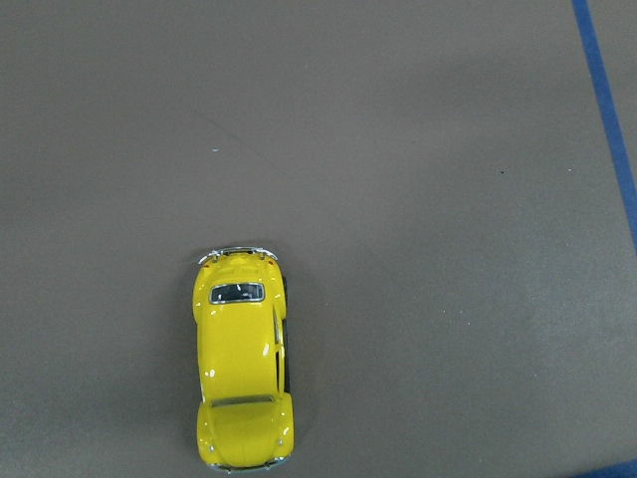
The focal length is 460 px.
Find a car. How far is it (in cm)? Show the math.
Pixel: (240, 294)
Opposite edges: (198, 361), (288, 357)
Span in pixels = √((288 − 198)² + (361 − 357)²) = 90 px
Actual span ≈ 4.1 cm
Depth = focal length × actual span ÷ span in pixels = 460 × 4.1 ÷ 90 = 21.0 cm
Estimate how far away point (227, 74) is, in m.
0.261
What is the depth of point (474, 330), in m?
0.253
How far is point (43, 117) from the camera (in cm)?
25.1
